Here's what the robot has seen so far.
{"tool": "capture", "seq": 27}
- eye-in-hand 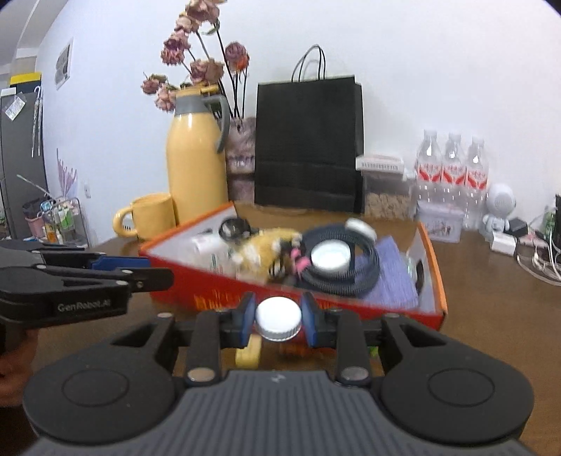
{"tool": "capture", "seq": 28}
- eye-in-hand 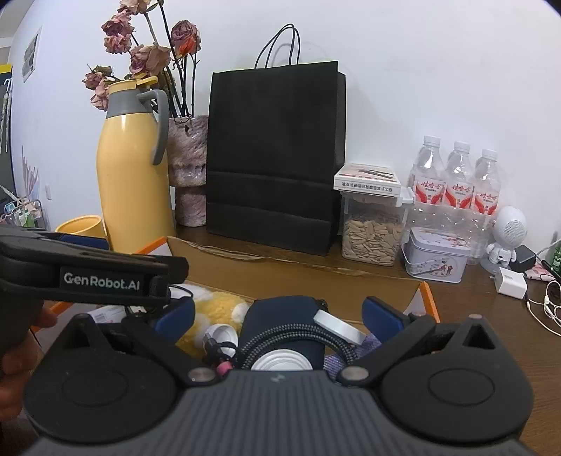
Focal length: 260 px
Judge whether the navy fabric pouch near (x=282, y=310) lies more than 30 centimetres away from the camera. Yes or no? No
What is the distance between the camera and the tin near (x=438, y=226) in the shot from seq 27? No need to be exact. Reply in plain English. The camera is 46 centimetres from the tin near (x=438, y=226) in the shot from seq 27.
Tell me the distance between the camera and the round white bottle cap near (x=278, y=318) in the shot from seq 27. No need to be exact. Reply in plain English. 13 centimetres.
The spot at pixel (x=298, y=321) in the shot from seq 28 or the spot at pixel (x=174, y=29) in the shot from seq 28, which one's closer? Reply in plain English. That would be the spot at pixel (x=298, y=321) in the shot from seq 28.
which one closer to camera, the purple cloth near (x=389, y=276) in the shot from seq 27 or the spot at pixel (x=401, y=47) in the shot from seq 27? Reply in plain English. That would be the purple cloth near (x=389, y=276) in the shot from seq 27.
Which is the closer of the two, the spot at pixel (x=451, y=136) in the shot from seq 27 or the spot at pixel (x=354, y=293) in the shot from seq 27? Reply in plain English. The closer one is the spot at pixel (x=354, y=293) in the shot from seq 27.
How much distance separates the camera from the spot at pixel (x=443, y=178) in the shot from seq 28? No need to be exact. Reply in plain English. The depth is 40 centimetres.
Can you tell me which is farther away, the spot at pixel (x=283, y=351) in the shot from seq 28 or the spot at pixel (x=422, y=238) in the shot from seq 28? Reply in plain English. the spot at pixel (x=422, y=238) in the shot from seq 28
